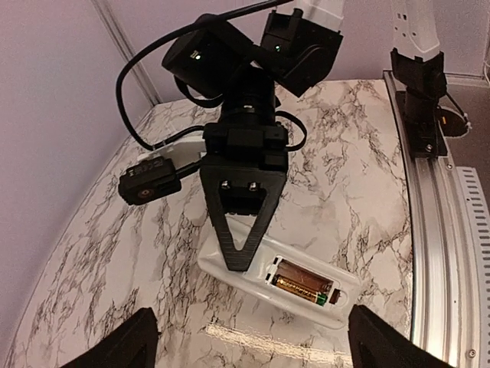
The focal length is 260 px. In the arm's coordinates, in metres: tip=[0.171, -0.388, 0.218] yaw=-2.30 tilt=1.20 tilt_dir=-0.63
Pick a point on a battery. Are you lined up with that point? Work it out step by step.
Battery: at (283, 283)
Spot straight below the gripper: (301, 363)
Error right in the image ~ 0.003 m
Error up in the image ~ 0.051 m
Image right, in the arm's axes = (cos(yaw), sin(yaw)) = (cos(-2.30), sin(-2.30)) = (-0.666, -0.746)
Image up, in the arm's axes = (-sin(yaw), cos(yaw)) = (0.746, -0.666)
Move = error right * image right + error up * image up = 0.003 * (-0.666, -0.746) + 0.051 * (0.746, -0.666) = (0.036, -0.036) m
Goal = tip + move = (0.171, -0.388) + (0.036, -0.036) = (0.207, -0.424) m
Distance to move = sqrt(0.036**2 + (-0.036)**2) = 0.051 m
Lined up (within 0.02 m)? 0.051 >= 0.02, so no
